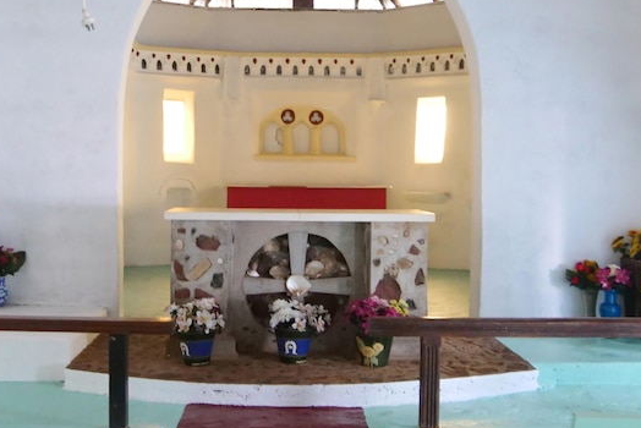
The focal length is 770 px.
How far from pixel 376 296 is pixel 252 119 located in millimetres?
6805

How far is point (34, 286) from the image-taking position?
7.57 m

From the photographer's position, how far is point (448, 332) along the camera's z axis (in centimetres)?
502

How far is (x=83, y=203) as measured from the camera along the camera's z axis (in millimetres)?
7542

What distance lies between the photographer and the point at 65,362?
6.30 m

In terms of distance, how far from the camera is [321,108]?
1282 centimetres

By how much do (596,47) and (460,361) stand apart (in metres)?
3.54

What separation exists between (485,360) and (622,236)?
228cm

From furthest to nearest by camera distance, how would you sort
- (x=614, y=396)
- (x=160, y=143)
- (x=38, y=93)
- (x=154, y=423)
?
(x=160, y=143) > (x=38, y=93) > (x=614, y=396) > (x=154, y=423)

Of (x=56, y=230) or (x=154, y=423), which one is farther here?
(x=56, y=230)

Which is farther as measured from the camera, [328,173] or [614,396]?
[328,173]

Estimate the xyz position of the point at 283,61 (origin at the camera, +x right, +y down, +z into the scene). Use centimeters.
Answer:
(-61, -250, 1251)

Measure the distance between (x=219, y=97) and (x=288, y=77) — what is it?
1175 millimetres

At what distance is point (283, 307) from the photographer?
6095 mm

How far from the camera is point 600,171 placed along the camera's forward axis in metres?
7.85

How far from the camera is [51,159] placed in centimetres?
750

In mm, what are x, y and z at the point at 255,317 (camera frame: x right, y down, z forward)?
(-562, 878, 6636)

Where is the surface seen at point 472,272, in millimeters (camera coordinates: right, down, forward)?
(1559, 590, 8098)

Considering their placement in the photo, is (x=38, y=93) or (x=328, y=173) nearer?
(x=38, y=93)

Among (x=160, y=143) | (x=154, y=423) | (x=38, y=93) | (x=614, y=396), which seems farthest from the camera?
(x=160, y=143)

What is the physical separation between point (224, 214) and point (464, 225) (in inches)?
253

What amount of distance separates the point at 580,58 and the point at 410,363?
3.63 metres

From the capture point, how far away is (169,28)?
12.2m
